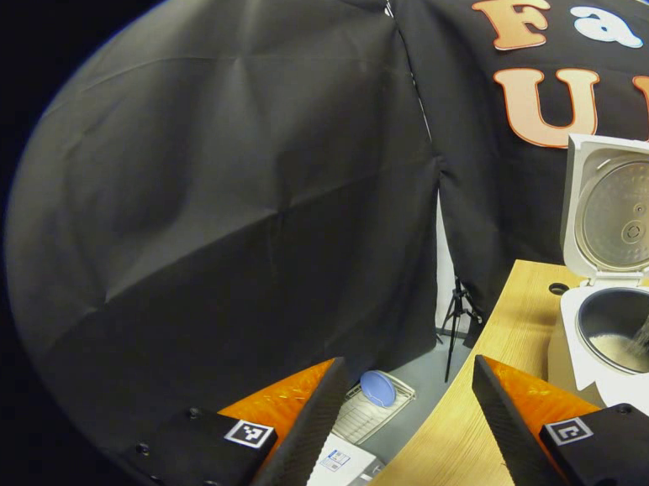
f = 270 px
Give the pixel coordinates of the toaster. This photo doesn't show any toaster.
